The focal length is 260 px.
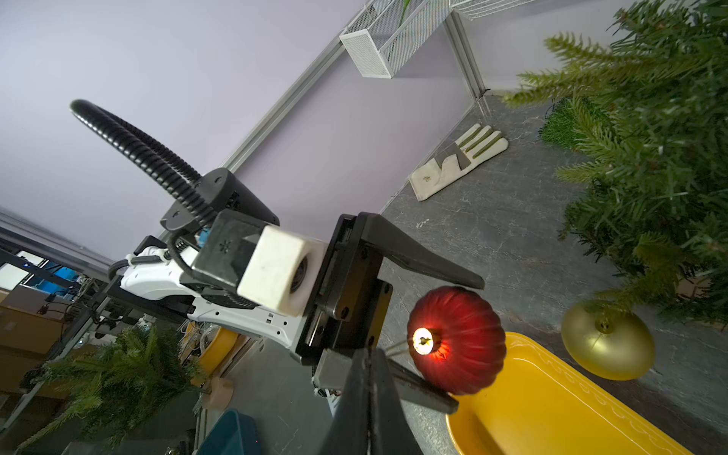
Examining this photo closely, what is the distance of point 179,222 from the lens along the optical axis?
0.575ft

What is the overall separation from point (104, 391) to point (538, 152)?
1.059 metres

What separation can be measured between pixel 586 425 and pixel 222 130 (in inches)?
30.76

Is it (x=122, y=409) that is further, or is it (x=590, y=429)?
(x=122, y=409)

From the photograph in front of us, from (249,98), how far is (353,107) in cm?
25.5

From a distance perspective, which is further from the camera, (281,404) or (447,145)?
(447,145)

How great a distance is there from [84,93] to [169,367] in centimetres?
60.3

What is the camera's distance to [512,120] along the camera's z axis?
2.152 ft

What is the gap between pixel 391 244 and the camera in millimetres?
144

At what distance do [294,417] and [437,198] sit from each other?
59.4 centimetres

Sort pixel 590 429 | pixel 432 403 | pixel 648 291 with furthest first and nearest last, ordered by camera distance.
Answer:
pixel 590 429 > pixel 648 291 > pixel 432 403

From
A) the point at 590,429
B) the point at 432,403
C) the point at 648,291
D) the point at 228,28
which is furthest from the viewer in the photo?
the point at 228,28

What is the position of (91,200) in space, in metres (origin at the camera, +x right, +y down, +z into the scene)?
(-0.573, -0.041, 0.531)

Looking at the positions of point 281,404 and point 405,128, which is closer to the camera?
point 281,404

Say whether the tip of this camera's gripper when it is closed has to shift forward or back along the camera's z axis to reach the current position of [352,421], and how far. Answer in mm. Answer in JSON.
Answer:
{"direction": "back", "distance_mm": 30}

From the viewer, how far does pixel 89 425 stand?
0.547m

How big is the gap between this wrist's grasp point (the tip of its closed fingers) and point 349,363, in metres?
0.056

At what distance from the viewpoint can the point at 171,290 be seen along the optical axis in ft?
1.013

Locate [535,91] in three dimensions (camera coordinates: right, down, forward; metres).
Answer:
(0.095, -0.068, 0.142)

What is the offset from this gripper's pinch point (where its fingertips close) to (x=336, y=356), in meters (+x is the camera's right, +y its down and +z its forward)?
(-0.017, 0.021, 0.049)

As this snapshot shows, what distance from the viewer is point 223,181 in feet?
0.576

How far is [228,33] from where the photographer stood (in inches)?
20.78

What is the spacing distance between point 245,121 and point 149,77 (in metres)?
0.182

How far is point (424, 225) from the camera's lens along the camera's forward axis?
2.133 feet

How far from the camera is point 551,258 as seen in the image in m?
0.433

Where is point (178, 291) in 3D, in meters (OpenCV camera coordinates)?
(-0.227, 0.079, 0.309)

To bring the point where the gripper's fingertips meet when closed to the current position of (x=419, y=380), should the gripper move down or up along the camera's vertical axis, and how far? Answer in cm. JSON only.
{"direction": "down", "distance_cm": 3.3}
